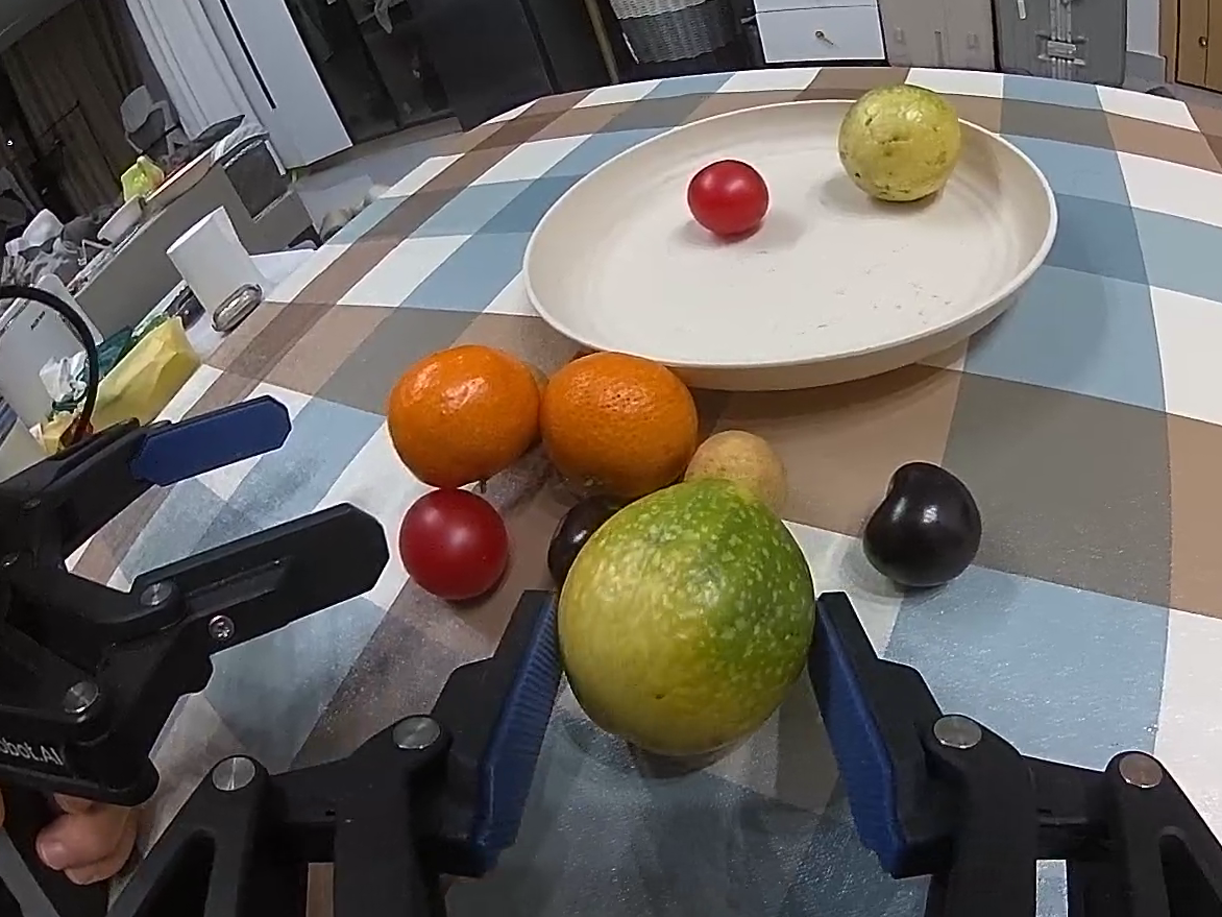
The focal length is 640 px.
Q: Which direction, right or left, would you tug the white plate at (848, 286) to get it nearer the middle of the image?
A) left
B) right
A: A
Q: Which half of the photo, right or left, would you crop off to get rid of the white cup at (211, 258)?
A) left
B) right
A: A
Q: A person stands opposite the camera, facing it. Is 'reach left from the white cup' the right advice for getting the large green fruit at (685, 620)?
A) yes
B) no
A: A
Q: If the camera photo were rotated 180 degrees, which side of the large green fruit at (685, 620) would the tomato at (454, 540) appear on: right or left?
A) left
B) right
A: B
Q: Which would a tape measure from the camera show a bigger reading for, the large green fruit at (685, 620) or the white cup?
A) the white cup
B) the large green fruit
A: A
